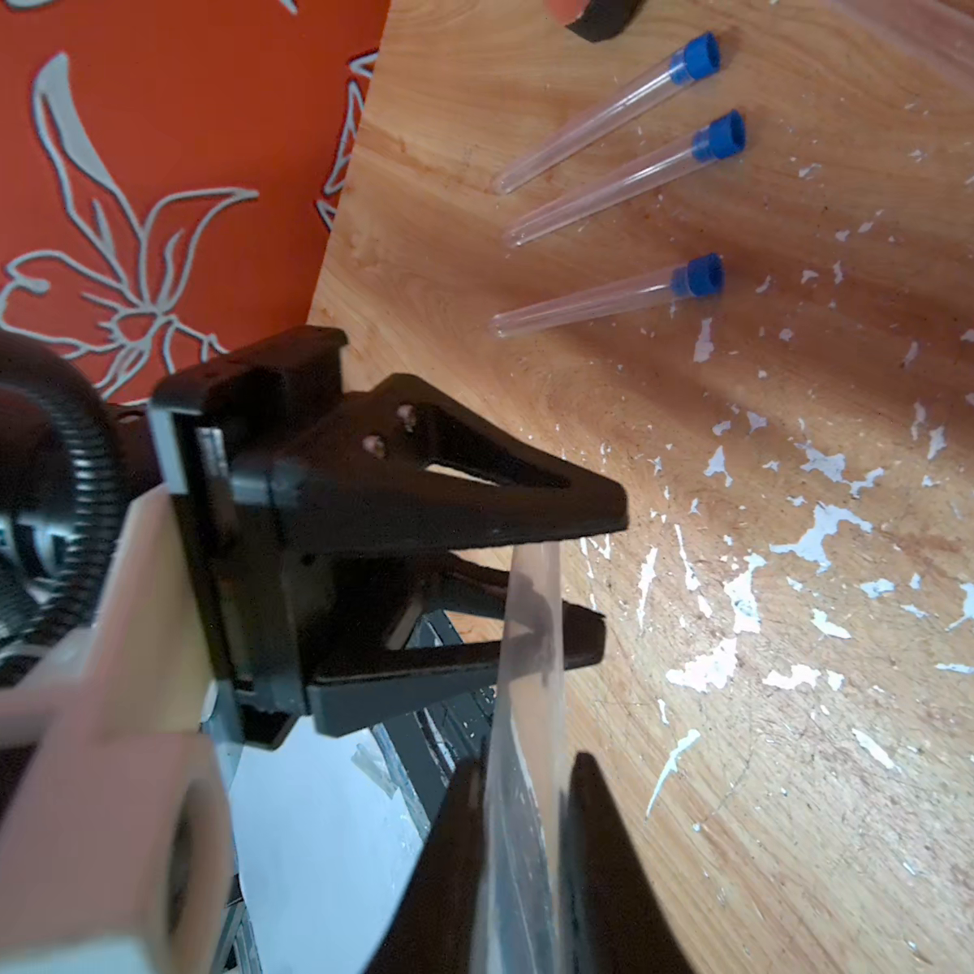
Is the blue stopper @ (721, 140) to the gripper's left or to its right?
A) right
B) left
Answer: A)
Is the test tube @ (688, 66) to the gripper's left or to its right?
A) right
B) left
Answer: A)
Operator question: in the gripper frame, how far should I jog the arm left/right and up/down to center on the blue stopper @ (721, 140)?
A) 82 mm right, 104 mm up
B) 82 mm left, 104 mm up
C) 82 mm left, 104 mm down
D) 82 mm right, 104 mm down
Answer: A)
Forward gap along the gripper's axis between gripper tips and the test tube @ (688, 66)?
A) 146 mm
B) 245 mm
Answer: B)
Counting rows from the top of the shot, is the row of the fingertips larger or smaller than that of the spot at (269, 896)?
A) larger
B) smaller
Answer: B)
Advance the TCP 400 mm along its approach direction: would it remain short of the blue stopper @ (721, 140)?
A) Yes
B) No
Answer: B)
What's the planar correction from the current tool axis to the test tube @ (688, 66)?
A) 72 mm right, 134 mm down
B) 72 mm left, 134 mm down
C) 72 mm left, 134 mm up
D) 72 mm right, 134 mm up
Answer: D)
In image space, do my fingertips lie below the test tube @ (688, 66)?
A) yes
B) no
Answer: A)
